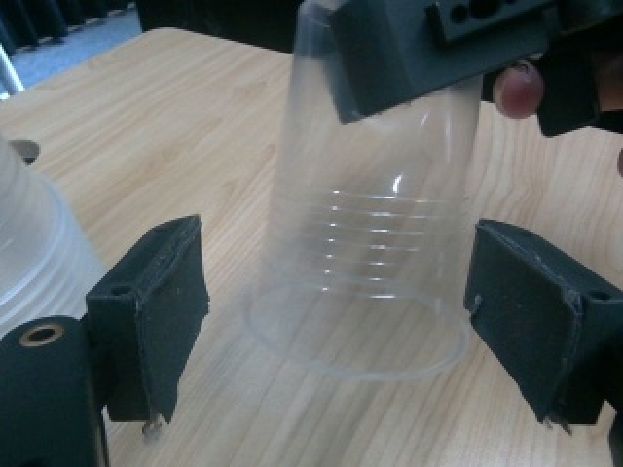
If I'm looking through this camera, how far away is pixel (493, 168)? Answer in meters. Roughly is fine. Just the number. 0.29
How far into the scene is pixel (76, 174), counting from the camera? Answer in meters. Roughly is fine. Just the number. 0.29
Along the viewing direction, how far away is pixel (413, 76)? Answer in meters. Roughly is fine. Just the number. 0.08
